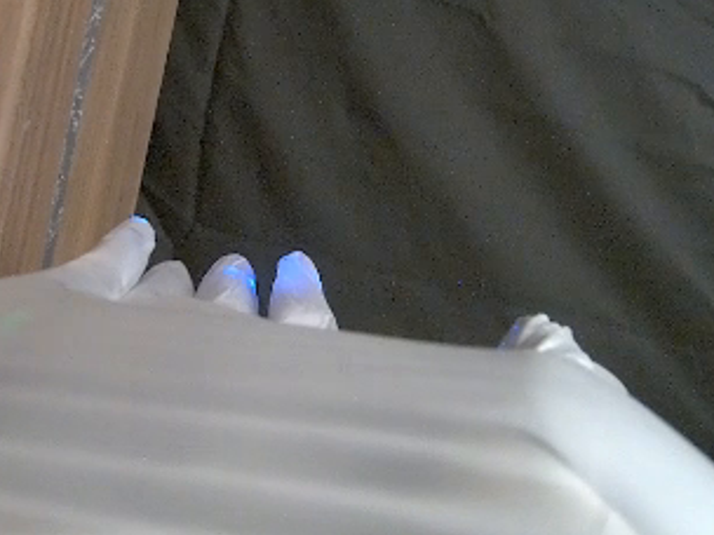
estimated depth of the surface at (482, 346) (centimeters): 63.2
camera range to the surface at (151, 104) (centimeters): 46.2
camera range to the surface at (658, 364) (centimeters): 70.0
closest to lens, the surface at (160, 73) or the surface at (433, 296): surface at (160, 73)
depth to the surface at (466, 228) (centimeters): 60.9
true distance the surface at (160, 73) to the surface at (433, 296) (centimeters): 36.4
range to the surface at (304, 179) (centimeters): 55.1
